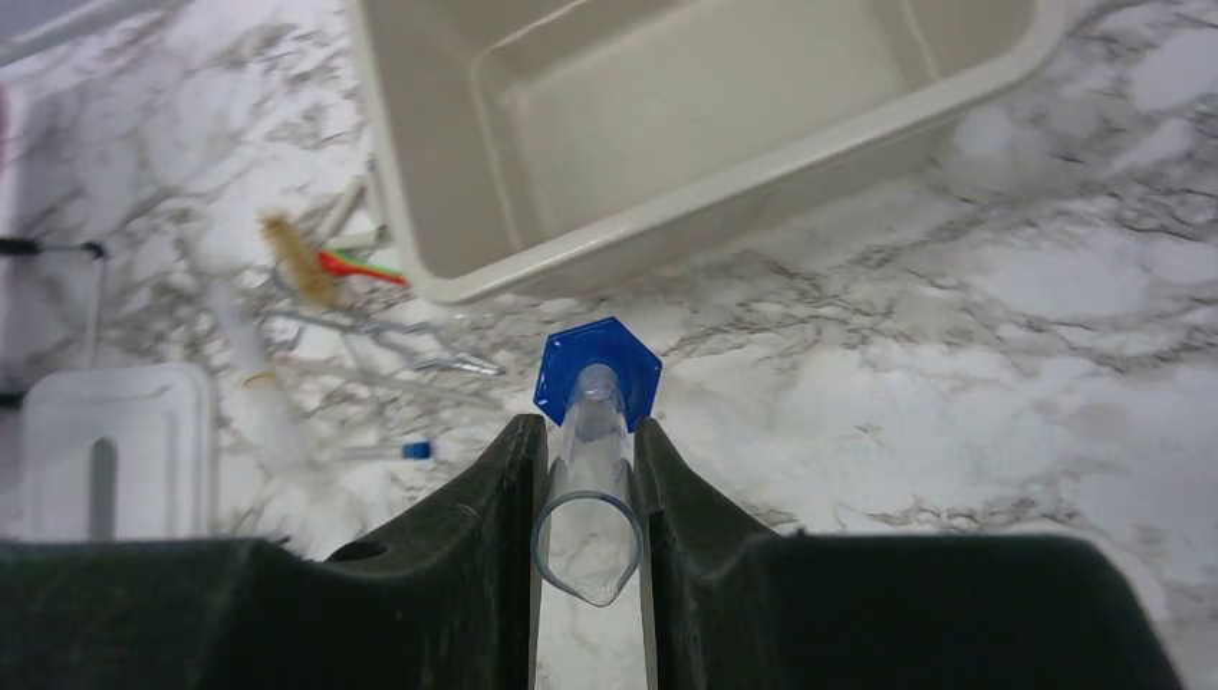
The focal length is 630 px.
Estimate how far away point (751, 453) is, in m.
0.379
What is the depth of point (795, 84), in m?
0.386
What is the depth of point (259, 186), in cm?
53.0
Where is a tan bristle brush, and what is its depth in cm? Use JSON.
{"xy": [310, 279], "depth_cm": 47.7}
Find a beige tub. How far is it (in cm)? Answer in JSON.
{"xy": [606, 132], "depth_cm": 42.4}
